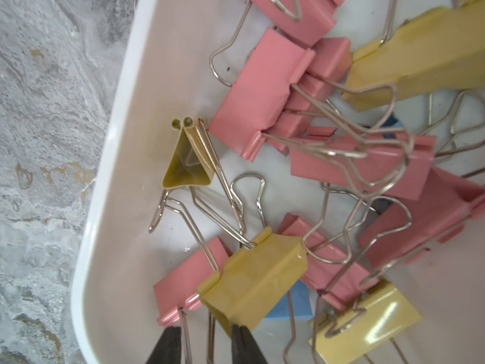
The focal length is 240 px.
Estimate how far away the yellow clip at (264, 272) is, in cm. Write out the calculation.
True size ≈ 5.1 cm
Edges: (215, 317), (301, 239)
Apparent size = sqrt((301 - 215)^2 + (317 - 239)^2) = 116 px
Distance = focal length * true size / apparent size = 240 * 5.1 / 116 = 10.6 cm
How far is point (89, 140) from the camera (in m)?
0.152
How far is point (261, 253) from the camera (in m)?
0.115
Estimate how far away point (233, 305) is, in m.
0.095
